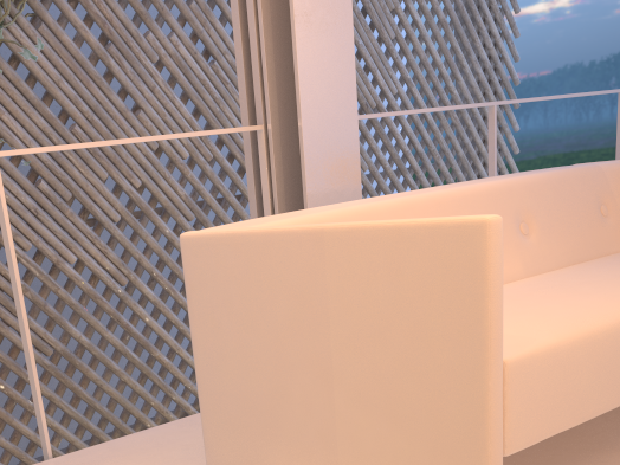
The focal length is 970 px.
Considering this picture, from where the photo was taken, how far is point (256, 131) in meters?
2.02

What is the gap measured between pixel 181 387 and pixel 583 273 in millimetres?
4126

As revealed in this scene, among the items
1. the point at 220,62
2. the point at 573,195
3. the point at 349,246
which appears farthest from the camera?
the point at 220,62

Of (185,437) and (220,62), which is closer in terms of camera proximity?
(185,437)

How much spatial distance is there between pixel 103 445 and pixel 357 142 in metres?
0.76

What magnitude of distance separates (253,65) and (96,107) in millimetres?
1704

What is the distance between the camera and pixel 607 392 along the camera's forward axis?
4.00ft

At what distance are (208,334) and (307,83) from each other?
69 centimetres

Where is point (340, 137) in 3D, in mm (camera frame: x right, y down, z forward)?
(51, -159, 1984)

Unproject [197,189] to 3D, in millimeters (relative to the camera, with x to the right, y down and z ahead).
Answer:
(-432, -150, 3949)

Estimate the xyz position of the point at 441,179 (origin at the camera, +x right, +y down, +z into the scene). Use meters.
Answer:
(0.66, -0.23, 5.41)

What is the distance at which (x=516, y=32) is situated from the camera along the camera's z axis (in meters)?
5.85

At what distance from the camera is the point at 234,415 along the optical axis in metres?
1.35

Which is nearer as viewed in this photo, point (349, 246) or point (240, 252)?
point (349, 246)

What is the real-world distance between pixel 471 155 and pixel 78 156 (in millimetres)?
2598

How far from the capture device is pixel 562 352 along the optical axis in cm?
115

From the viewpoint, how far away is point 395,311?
3.71 ft

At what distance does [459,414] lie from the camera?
1080 millimetres

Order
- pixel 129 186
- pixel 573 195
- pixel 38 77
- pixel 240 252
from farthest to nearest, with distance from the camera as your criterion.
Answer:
pixel 129 186 → pixel 38 77 → pixel 573 195 → pixel 240 252

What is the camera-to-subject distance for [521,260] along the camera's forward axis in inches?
66.2

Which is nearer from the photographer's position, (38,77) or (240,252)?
(240,252)

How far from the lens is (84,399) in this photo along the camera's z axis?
3.43 meters

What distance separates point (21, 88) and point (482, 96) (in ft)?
9.41
